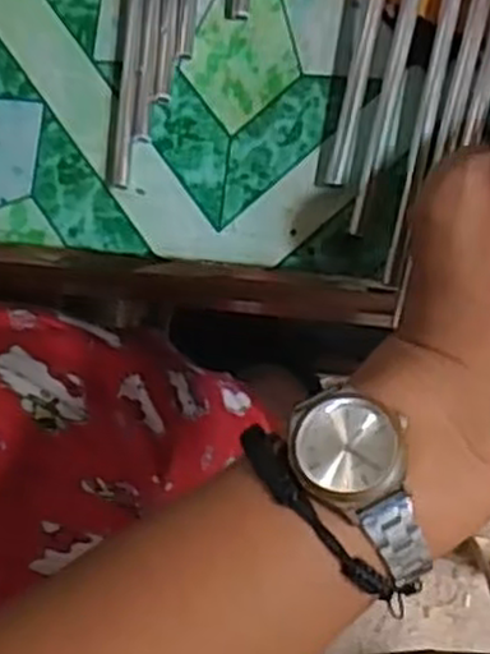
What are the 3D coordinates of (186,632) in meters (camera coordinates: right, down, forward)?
(-0.015, 0.081, 0.242)

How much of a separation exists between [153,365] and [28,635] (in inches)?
11.79

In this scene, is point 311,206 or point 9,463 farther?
point 9,463

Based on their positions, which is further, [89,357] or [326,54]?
[89,357]

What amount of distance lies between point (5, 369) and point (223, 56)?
197 millimetres

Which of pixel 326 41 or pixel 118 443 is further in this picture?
pixel 118 443

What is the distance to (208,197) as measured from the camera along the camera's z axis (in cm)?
32.5

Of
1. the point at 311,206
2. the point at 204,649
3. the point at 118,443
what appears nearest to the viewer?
the point at 204,649

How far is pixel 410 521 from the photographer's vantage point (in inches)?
9.78

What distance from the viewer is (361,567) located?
0.248 meters

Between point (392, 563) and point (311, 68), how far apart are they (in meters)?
0.175

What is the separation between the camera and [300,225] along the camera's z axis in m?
0.320

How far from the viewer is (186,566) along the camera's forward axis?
244 millimetres

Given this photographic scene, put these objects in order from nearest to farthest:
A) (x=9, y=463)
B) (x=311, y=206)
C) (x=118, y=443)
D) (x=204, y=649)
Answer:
(x=204, y=649) < (x=311, y=206) < (x=9, y=463) < (x=118, y=443)

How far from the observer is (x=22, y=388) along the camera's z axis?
17.49 inches

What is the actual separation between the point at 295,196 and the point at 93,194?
72mm

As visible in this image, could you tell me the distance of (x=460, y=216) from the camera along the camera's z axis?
0.832 feet

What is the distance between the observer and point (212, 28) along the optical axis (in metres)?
0.332

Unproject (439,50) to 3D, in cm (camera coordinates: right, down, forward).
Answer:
(6.6, -9.3, 31.4)

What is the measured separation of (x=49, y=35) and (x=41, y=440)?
19.1 centimetres

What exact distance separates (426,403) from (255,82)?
0.457 ft

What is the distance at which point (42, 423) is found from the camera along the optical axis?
44.3cm

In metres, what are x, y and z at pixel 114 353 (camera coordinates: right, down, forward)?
(-0.074, 0.015, 0.517)
